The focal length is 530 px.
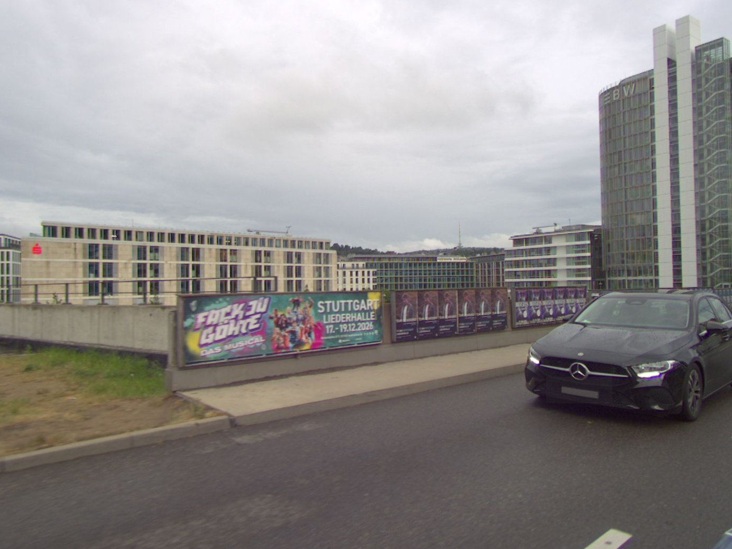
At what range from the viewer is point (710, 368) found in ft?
21.2

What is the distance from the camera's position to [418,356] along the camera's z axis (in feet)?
30.4

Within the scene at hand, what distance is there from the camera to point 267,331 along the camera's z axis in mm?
7324

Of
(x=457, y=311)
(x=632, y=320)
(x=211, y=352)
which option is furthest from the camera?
(x=457, y=311)

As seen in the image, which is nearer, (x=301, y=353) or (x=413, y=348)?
(x=301, y=353)

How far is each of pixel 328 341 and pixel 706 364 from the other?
4.78m

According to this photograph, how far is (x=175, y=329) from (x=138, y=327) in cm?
361

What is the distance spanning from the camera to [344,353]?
8421 millimetres

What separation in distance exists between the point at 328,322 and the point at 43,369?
4.89m

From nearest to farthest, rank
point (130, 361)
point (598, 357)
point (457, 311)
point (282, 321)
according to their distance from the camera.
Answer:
point (598, 357)
point (282, 321)
point (130, 361)
point (457, 311)

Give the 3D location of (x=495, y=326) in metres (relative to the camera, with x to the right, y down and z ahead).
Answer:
(2.73, 1.07, 11.50)

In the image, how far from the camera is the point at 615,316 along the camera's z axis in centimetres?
849

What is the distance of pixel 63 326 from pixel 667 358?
1108cm

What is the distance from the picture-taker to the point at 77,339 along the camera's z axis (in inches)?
418

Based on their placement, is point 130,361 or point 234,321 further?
point 130,361

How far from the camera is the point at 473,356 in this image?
30.9ft

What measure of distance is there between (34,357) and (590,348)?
938cm

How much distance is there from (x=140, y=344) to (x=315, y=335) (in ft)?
12.0

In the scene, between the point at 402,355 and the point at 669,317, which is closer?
the point at 669,317

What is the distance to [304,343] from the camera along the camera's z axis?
7.74 metres

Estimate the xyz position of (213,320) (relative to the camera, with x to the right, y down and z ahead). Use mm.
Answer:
(-1994, 580, 6745)

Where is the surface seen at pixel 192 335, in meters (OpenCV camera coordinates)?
(-2.20, 0.74, 6.51)

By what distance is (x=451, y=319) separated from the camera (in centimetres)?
1025
